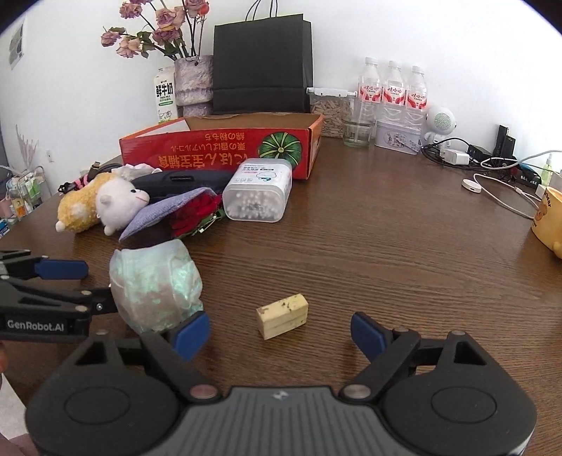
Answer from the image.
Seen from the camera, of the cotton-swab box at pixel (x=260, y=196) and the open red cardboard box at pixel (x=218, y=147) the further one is the open red cardboard box.
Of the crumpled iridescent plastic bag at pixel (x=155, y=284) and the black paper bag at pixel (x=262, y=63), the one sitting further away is the black paper bag.
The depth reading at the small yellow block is 15.4 cm.
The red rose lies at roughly 23.1 cm from the camera.
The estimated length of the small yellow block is 3.3 cm.
